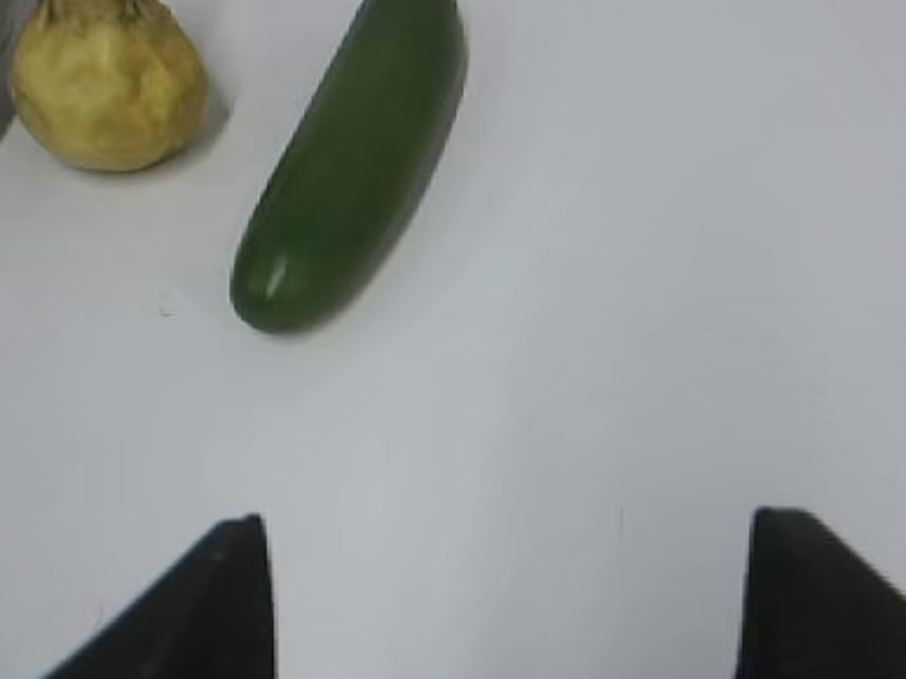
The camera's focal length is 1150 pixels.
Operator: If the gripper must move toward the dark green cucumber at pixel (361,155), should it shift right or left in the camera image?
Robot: left
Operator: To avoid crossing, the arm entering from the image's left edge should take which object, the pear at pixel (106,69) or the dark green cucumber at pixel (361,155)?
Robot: the pear
